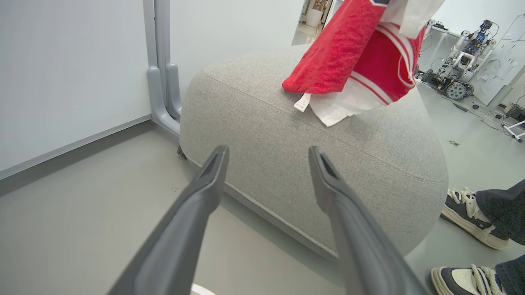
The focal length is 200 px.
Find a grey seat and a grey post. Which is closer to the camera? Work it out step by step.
Grey seat: at (286, 143), depth ≈ 34.9 cm
Grey post: at (162, 74), depth ≈ 63.3 cm
Comparison: 34.9 < 63.3
Closer: grey seat
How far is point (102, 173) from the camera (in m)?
0.534
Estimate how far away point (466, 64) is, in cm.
246.1
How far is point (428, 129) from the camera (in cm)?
39.5
